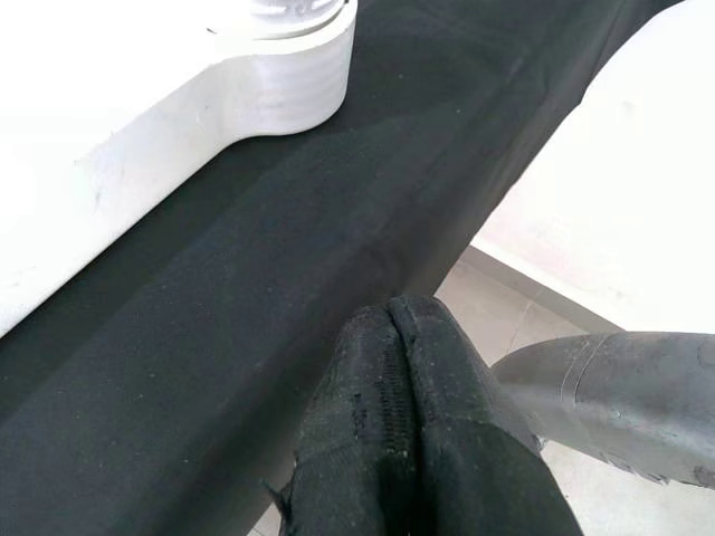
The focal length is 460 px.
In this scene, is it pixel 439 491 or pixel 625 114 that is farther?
pixel 625 114

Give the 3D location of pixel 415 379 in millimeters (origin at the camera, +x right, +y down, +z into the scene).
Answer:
(8, 17, 69)

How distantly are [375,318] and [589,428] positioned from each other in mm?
331

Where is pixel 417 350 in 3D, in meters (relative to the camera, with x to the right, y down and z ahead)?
(0.009, 0.013, 0.073)

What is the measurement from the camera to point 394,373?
0.07 metres

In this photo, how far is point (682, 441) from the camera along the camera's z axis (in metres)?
0.28

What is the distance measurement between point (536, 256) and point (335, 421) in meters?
0.86

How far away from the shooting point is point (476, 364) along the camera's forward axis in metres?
0.07

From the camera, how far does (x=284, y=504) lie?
0.195 feet

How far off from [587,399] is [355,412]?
34.5cm

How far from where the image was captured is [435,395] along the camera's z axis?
64 millimetres

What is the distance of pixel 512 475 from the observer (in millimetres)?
55

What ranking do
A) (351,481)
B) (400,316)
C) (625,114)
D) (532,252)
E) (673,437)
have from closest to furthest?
(351,481)
(400,316)
(673,437)
(625,114)
(532,252)

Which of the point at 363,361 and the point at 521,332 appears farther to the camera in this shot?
the point at 521,332

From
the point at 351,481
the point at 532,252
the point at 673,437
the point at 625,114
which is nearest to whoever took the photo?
the point at 351,481

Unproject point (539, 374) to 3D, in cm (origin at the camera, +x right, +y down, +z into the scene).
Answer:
(15.8, 9.5, 39.9)

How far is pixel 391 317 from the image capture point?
0.09 metres

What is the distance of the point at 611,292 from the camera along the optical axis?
789mm

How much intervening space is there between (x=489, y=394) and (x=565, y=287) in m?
0.88

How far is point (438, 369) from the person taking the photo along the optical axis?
68 millimetres

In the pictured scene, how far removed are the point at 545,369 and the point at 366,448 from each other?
38.2 centimetres

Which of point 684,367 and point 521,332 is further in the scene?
point 521,332
